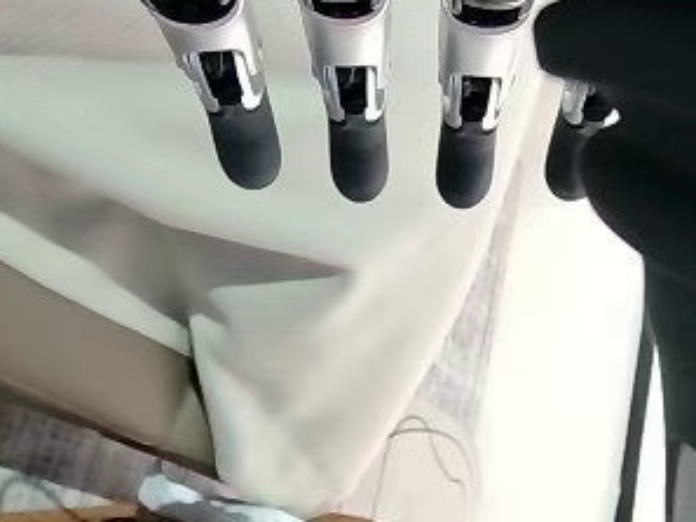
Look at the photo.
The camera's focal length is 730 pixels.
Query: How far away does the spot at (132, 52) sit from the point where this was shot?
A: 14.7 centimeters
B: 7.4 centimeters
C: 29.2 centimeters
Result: C: 29.2 centimeters
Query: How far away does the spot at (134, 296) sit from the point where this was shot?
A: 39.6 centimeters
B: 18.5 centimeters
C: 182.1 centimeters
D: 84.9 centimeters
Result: A: 39.6 centimeters
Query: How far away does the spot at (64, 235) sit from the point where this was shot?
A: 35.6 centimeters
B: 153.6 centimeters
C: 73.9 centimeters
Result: A: 35.6 centimeters
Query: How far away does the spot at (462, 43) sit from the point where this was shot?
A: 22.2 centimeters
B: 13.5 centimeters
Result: B: 13.5 centimeters
